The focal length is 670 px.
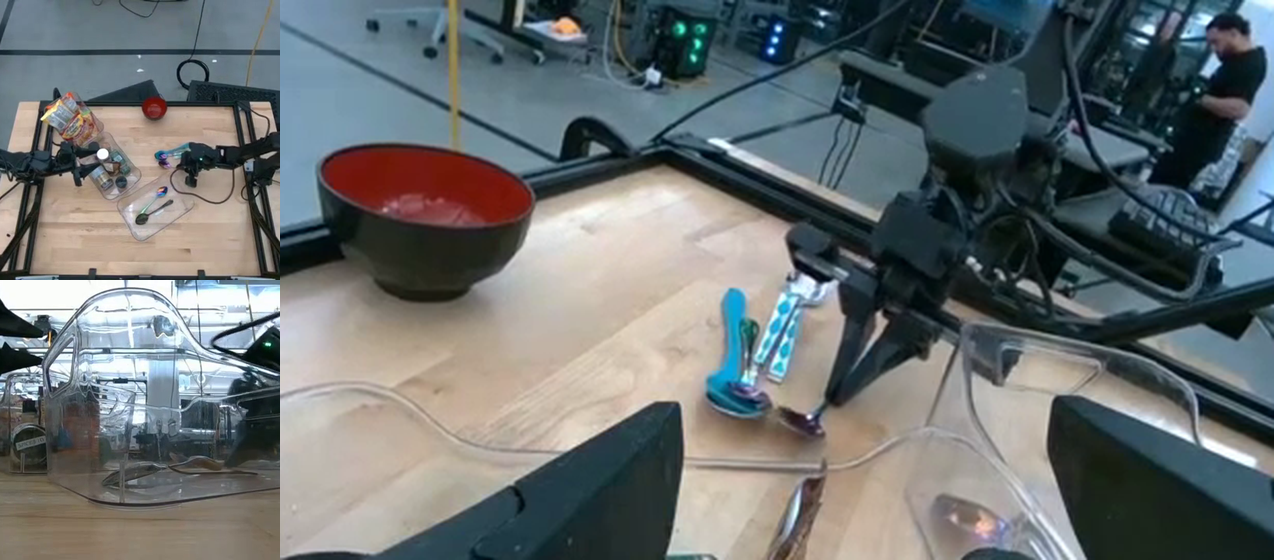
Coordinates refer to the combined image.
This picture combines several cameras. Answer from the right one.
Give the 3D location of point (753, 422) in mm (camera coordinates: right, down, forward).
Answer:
(-14, 88, 409)

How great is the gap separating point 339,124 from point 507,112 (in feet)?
2.379

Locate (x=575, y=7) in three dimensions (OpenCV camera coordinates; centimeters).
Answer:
(-120.4, -163.1, 407.6)

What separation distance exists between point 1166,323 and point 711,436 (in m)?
0.487

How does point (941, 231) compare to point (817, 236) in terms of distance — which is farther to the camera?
point (817, 236)

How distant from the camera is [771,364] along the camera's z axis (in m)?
0.467

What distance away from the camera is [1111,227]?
2.876 ft

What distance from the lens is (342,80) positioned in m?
2.859

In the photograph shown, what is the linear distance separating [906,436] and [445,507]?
280 millimetres

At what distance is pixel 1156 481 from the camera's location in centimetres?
7.6

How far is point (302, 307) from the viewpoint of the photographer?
1.222 ft

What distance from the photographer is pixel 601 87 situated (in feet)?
12.795

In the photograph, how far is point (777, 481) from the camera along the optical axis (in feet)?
1.218

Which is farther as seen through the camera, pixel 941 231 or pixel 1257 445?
pixel 1257 445

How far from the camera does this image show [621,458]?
0.083 m

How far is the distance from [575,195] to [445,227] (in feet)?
0.832

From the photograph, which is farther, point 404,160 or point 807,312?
point 807,312
